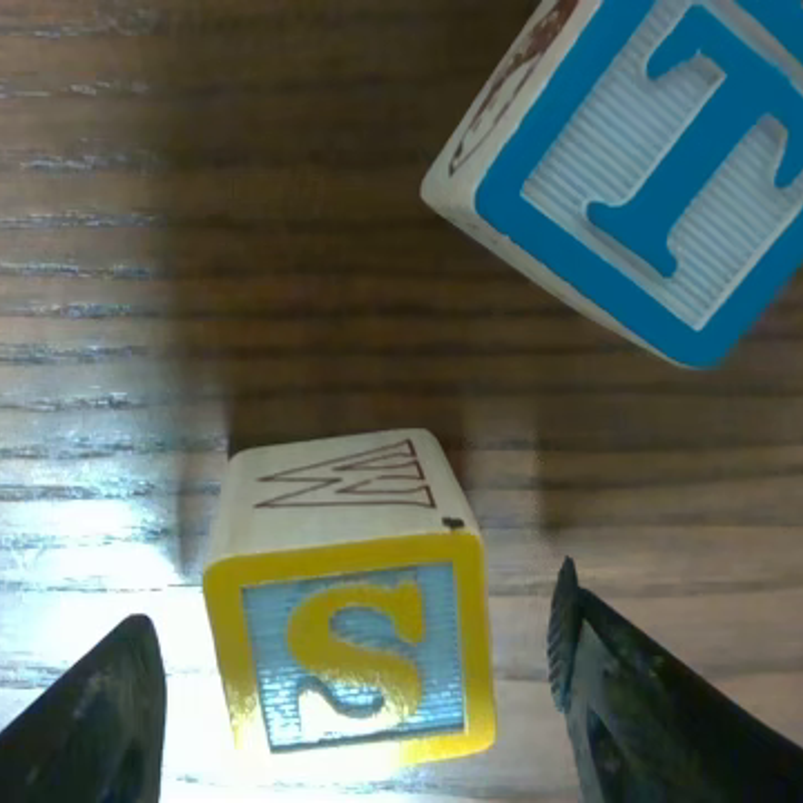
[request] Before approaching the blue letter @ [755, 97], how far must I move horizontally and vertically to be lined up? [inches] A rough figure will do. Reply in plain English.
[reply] 1in to the right and 3in up, roughly.
